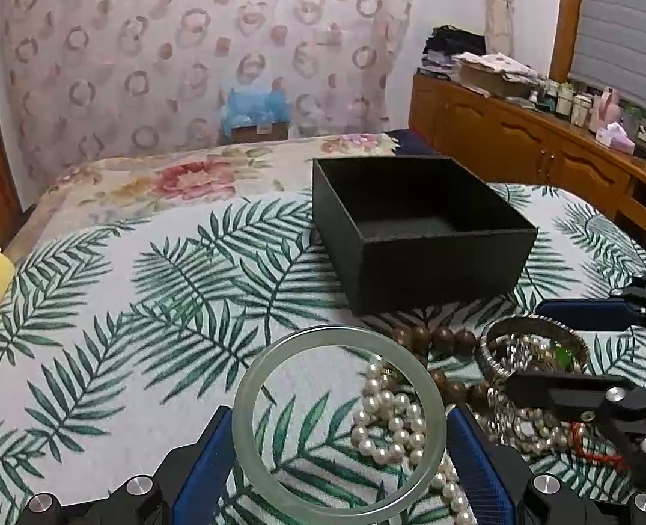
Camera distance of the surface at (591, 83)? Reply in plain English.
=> The surface at (591, 83) sits about 1.37 m away.
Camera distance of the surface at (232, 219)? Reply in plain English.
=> The depth is 0.32 m.
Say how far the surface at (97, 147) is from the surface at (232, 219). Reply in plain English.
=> Around 1.97 m, point to point.
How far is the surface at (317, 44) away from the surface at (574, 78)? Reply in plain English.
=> Roughly 1.42 m.
